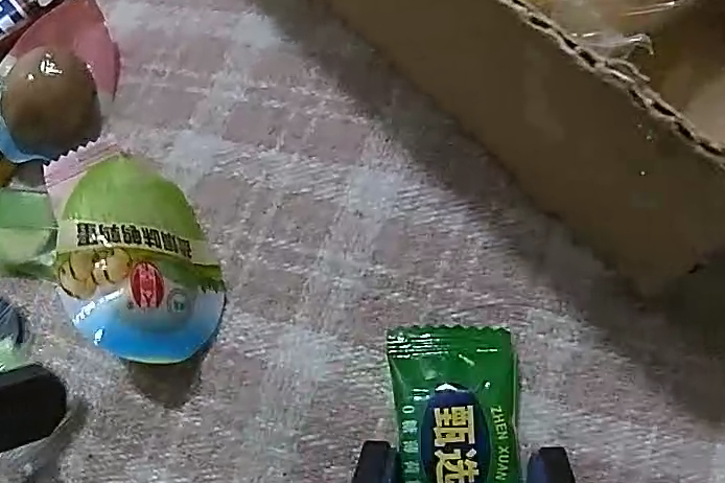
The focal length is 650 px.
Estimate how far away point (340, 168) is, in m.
0.14
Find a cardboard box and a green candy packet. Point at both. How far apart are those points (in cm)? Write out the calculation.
Cardboard box: pixel (657, 157), depth ~ 8.2 cm
Green candy packet: pixel (453, 378), depth ~ 12.1 cm
Gap in the image plane ~ 4.4 cm
Depth gap = 12.1 - 8.2 = 3.9 cm
Total distance = sqrt(gap in the image plane**2 + depth gap**2) = sqrt(4.4**2 + 3.9**2) = 5.9 cm
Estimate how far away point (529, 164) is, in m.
0.12
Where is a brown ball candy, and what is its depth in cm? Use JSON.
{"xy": [47, 105], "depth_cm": 13.6}
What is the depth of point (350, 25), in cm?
15.2
